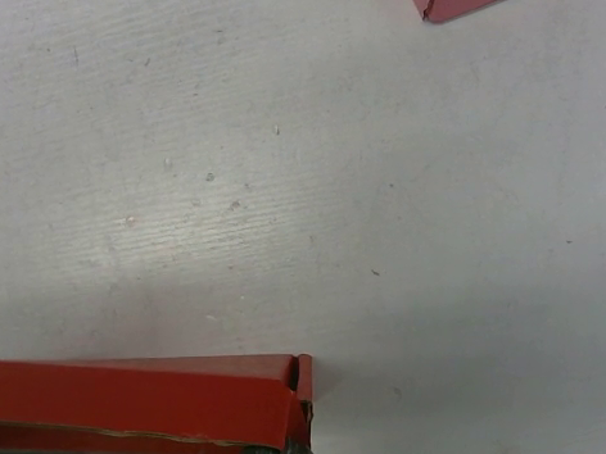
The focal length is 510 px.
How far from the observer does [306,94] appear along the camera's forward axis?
231 millimetres

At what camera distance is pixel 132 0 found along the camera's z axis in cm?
23.7

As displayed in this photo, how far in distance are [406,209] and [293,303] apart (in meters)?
0.06

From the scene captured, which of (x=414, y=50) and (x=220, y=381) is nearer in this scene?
(x=220, y=381)

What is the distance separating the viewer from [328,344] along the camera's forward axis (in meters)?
0.22

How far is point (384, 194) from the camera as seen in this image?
0.742ft

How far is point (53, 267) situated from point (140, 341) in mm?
54

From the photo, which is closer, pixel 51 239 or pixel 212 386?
pixel 212 386

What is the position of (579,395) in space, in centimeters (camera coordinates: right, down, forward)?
(11.7, 7.2, 21.5)

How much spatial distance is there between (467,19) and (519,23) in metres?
0.02

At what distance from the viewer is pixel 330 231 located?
0.23 meters

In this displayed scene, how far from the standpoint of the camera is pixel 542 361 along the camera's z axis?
21.7 centimetres

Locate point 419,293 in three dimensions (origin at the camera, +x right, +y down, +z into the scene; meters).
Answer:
(0.050, 0.029, 0.221)

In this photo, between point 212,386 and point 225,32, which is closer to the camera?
point 212,386

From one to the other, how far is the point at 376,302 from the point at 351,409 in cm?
4.8

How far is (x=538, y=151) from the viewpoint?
0.743 feet

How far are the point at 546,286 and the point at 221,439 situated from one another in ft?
0.52

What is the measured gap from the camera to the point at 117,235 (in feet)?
0.74

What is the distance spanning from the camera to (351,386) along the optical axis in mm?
218

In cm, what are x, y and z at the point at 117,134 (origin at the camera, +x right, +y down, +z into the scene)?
(-8.6, -4.3, 23.1)
